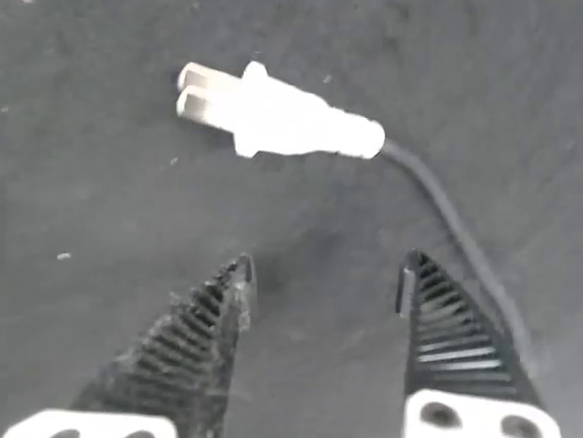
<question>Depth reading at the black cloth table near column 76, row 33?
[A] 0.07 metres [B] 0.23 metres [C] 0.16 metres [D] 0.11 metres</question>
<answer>D</answer>
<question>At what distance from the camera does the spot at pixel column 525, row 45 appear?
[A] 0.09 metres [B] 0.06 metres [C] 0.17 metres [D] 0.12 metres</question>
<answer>D</answer>
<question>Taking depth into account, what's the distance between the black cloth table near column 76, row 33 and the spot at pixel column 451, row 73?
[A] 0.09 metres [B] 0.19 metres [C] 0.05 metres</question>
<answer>A</answer>
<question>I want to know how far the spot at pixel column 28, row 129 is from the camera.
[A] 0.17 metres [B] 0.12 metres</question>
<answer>B</answer>
